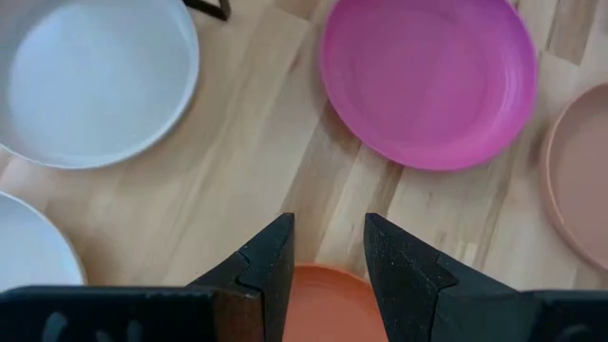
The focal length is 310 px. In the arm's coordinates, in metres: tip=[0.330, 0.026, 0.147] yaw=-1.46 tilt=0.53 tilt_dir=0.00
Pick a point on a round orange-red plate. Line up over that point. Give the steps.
Round orange-red plate: at (332, 312)
Spot straight below the gripper: (306, 228)
Error right in the picture ≈ 0.022 m
Error up in the picture ≈ -0.068 m
Picture right, in the arm's axes = (cos(yaw), sin(yaw)) = (cos(-1.46), sin(-1.46)) = (0.111, -0.994)
Picture up, in the arm's axes = (-sin(yaw), cos(yaw)) = (0.994, 0.111)
Move = error right * picture right + error up * picture up = 0.022 * (0.111, -0.994) + (-0.068) * (0.994, 0.111) = (-0.065, -0.029) m
Goal = tip + move = (0.330, 0.026) + (-0.065, -0.029) = (0.265, -0.003) m
Distance to move = sqrt((-0.065)^2 + (-0.029)^2) = 0.071 m
Lined up already (within 0.02 m)? 0.071 >= 0.02, so no
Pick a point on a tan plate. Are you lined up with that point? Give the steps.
Tan plate: at (575, 147)
Spot straight below the gripper: (306, 228)
Error right in the picture ≈ 0.261 m
Error up in the picture ≈ 0.076 m
Picture right, in the arm's axes = (cos(yaw), sin(yaw)) = (cos(-1.46), sin(-1.46)) = (0.111, -0.994)
Picture up, in the arm's axes = (-sin(yaw), cos(yaw)) = (0.994, 0.111)
Move = error right * picture right + error up * picture up = 0.261 * (0.111, -0.994) + 0.076 * (0.994, 0.111) = (0.105, -0.251) m
Goal = tip + move = (0.330, 0.026) + (0.105, -0.251) = (0.435, -0.225) m
Distance to move = sqrt(0.105^2 + (-0.251)^2) = 0.272 m
Lined up (within 0.02 m)? 0.272 >= 0.02, so no
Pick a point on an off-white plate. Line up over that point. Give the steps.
Off-white plate: at (100, 55)
Spot straight below the gripper: (306, 228)
Error right in the picture ≈ -0.184 m
Error up in the picture ≈ 0.153 m
Picture right, in the arm's axes = (cos(yaw), sin(yaw)) = (cos(-1.46), sin(-1.46)) = (0.111, -0.994)
Picture up, in the arm's axes = (-sin(yaw), cos(yaw)) = (0.994, 0.111)
Move = error right * picture right + error up * picture up = -0.184 * (0.111, -0.994) + 0.153 * (0.994, 0.111) = (0.132, 0.200) m
Goal = tip + move = (0.330, 0.026) + (0.132, 0.200) = (0.462, 0.226) m
Distance to move = sqrt(0.132^2 + 0.200^2) = 0.240 m
Lined up already (within 0.02 m)? 0.240 >= 0.02, so no
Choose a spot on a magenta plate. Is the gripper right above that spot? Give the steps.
Magenta plate: at (429, 60)
Spot straight below the gripper: (306, 228)
Error right in the picture ≈ 0.119 m
Error up in the picture ≈ 0.158 m
Picture right, in the arm's axes = (cos(yaw), sin(yaw)) = (cos(-1.46), sin(-1.46)) = (0.111, -0.994)
Picture up, in the arm's axes = (-sin(yaw), cos(yaw)) = (0.994, 0.111)
Move = error right * picture right + error up * picture up = 0.119 * (0.111, -0.994) + 0.158 * (0.994, 0.111) = (0.170, -0.101) m
Goal = tip + move = (0.330, 0.026) + (0.170, -0.101) = (0.500, -0.075) m
Distance to move = sqrt(0.170^2 + (-0.101)^2) = 0.198 m
Lined up (within 0.02 m)? 0.198 >= 0.02, so no
